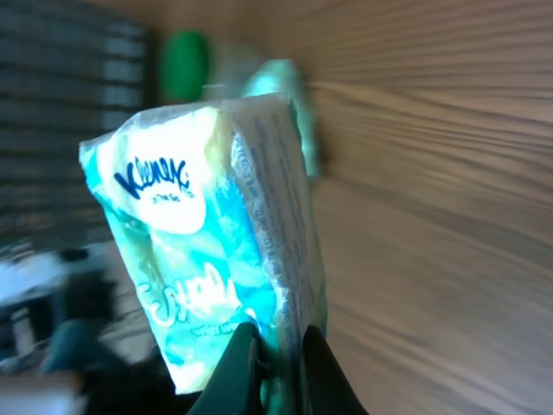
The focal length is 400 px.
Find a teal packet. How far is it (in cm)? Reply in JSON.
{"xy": [194, 172], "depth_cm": 8.3}
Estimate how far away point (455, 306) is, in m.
0.254
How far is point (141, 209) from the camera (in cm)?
9.6
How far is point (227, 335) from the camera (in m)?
0.101
